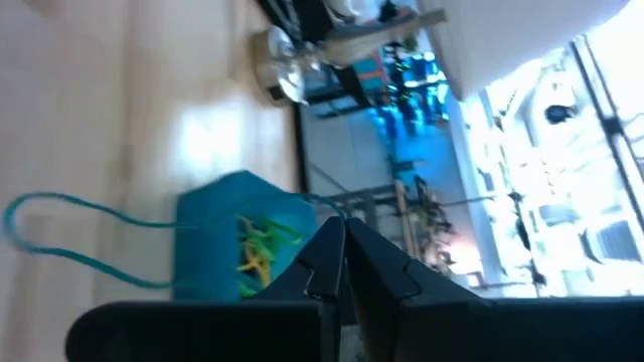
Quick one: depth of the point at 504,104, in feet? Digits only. 13.3
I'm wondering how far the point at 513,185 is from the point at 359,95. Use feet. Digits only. 10.0
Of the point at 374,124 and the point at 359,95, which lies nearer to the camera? point at 359,95
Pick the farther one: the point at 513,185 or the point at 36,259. point at 513,185
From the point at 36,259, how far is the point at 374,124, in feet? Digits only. 13.0
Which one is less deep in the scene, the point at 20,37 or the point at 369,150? point at 20,37
